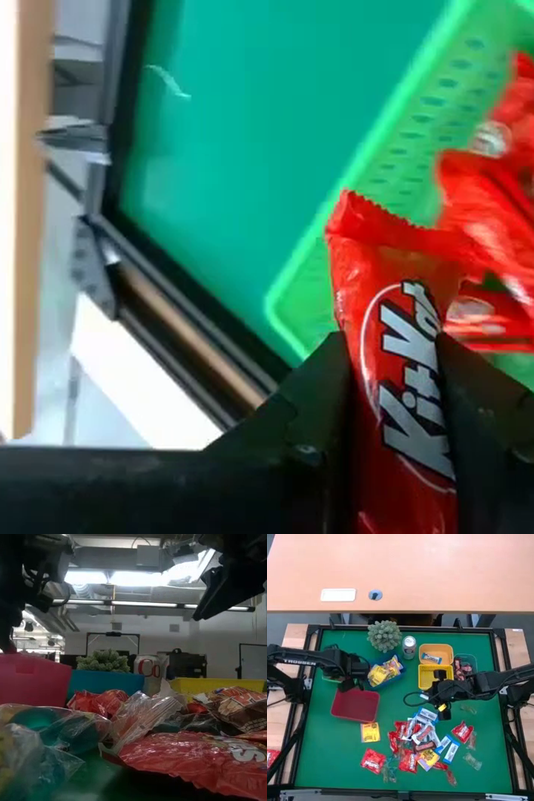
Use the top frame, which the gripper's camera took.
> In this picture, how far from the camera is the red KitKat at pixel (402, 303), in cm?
It's about 8.5 cm away.
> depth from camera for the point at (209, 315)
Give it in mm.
The point at (209, 315) sits about 317 mm away.
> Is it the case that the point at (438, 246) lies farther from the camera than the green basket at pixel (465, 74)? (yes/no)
No.
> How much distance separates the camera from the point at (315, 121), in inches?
Around 9.5 in.
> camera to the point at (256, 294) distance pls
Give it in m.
Roughly 0.302 m.
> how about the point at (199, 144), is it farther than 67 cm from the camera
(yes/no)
No.
